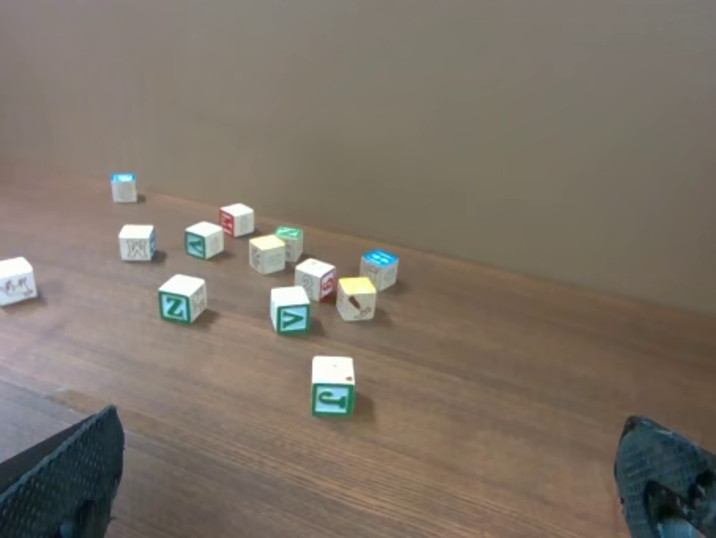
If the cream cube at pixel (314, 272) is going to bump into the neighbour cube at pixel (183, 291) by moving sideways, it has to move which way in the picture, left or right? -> left
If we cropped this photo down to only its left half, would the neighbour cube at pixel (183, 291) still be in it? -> yes
